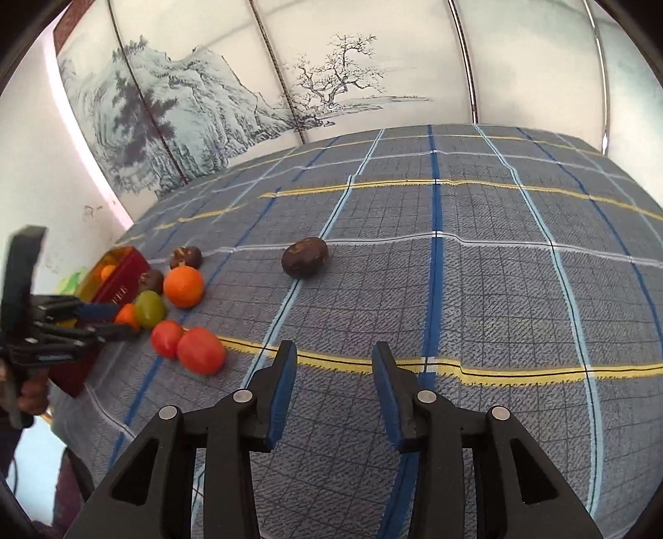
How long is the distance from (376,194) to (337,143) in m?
0.291

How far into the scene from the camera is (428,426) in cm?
6.3

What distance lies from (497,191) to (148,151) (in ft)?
3.595

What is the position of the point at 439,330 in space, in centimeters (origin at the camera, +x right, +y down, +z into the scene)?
(6.2, 2.9, 13.7)

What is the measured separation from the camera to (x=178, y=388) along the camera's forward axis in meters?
0.155

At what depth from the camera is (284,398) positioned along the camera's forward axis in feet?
0.294

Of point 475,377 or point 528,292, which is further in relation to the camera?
point 528,292

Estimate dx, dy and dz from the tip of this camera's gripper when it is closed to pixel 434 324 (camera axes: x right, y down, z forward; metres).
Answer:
(0.059, -0.011, 0.012)

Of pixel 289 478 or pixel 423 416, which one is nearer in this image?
pixel 423 416

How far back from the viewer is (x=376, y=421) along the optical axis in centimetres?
11.2

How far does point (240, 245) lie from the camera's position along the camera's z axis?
27.3 cm

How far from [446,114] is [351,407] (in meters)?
0.693

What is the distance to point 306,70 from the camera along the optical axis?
20.15 inches

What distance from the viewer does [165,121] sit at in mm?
622

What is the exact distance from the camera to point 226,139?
68.7 cm

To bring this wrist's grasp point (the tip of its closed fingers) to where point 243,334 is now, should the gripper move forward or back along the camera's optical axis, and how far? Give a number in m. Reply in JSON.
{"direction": "forward", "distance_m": 0.047}

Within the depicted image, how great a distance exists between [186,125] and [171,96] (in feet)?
0.428

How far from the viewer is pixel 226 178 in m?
0.549

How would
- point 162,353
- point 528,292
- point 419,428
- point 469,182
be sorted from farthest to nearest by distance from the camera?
1. point 469,182
2. point 162,353
3. point 528,292
4. point 419,428

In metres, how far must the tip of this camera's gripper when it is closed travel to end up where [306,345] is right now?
0.033

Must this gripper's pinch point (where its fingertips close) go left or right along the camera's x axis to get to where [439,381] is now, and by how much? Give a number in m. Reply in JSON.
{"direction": "right", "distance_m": 0.054}

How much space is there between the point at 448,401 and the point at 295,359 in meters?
0.070

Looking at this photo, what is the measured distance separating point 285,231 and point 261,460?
216 mm

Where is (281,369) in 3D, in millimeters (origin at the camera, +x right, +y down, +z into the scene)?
(-20, 35, 97)

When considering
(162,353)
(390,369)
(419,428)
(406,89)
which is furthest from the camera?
(406,89)

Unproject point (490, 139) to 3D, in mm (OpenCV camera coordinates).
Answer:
(282, -253, 337)

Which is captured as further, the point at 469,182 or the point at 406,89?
the point at 406,89
